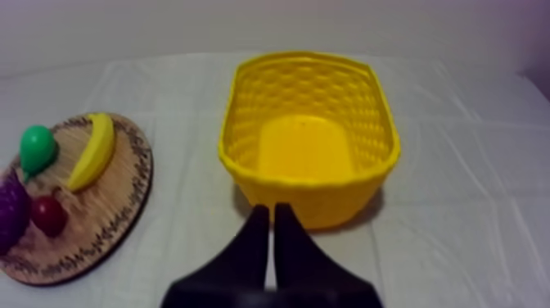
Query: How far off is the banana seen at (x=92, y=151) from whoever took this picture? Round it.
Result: around 0.38 meters
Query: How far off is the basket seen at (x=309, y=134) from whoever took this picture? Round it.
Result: around 0.46 meters
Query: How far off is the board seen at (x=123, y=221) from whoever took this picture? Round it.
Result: around 0.34 meters
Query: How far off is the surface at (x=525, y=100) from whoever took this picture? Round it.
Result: around 0.55 meters
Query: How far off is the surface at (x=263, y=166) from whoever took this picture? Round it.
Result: around 0.41 meters
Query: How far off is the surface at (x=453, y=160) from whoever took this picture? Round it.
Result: around 0.43 meters
